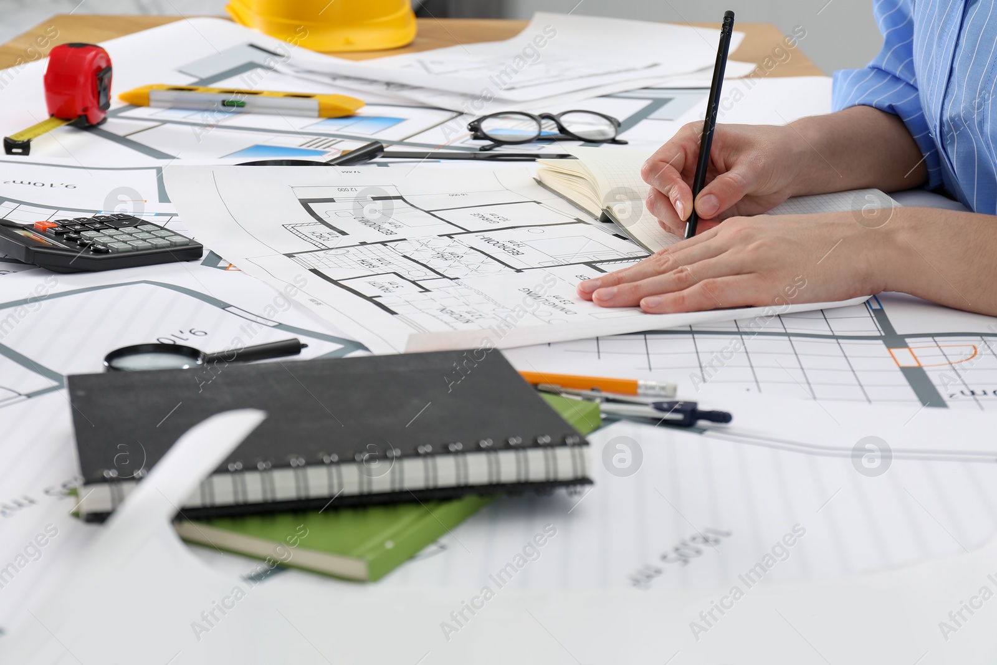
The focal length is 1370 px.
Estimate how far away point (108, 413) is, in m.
0.558
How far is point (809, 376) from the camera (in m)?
0.667
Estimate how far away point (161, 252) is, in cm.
77.5
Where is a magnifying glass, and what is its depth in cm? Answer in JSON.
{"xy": [192, 355], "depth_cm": 63.7}
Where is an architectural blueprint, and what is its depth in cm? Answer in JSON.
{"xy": [419, 249], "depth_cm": 79.8}
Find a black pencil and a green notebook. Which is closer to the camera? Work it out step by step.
Black pencil: pixel (711, 119), depth ≈ 80.6 cm
Green notebook: pixel (358, 526), depth ≈ 52.9 cm
Compare the depths: 52.9 < 80.6
Answer: green notebook
